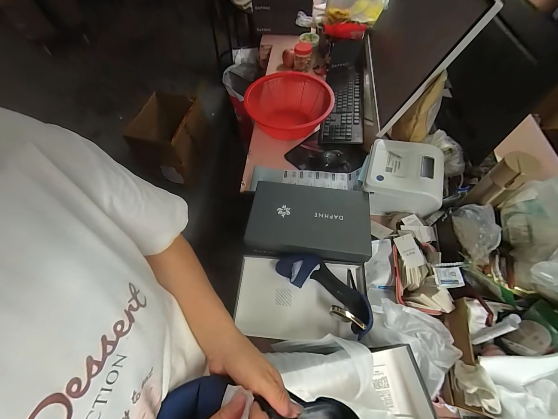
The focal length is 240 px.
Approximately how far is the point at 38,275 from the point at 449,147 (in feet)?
2.80

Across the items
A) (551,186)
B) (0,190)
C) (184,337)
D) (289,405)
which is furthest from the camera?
(551,186)

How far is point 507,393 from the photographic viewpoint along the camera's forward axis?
1.254 ft

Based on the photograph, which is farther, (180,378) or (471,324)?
(471,324)

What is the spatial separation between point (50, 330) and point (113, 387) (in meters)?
0.07

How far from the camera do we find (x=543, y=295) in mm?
459

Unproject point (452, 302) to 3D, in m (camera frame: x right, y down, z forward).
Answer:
(0.351, 0.188, 0.487)

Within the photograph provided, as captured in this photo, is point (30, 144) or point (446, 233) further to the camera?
point (446, 233)

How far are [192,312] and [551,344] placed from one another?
1.864ft

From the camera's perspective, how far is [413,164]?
0.62 m

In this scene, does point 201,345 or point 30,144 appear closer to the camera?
point 30,144

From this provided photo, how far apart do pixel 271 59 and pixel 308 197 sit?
36.13 inches

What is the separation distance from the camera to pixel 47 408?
0.15 meters

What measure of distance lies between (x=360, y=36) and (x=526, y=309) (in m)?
0.99

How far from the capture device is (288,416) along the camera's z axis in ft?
0.91

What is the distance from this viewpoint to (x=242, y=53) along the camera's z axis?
1.46m

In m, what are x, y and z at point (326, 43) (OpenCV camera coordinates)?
(0.192, -0.672, 0.973)

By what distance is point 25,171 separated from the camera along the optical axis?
16.6cm

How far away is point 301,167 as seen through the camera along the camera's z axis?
0.79 m

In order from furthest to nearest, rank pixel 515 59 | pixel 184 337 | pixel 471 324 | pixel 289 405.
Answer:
1. pixel 515 59
2. pixel 471 324
3. pixel 184 337
4. pixel 289 405

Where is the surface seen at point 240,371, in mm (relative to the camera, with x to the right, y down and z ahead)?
(-47, 194, 288)

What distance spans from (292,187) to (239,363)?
44.4 cm

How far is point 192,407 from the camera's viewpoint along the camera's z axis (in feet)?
0.90
